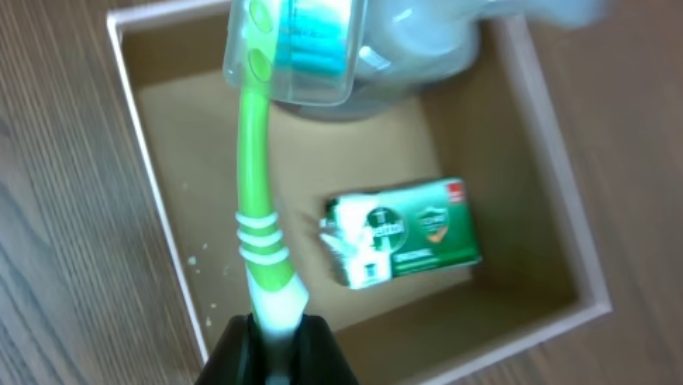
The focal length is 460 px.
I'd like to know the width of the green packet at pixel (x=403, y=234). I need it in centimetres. 5.3 centimetres
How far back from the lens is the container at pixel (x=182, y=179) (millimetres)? 282 millimetres
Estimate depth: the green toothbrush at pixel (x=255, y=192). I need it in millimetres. 88 millimetres
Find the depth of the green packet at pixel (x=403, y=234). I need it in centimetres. 27.6 centimetres
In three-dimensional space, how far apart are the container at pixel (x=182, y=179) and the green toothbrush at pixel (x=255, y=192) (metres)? 0.201 metres
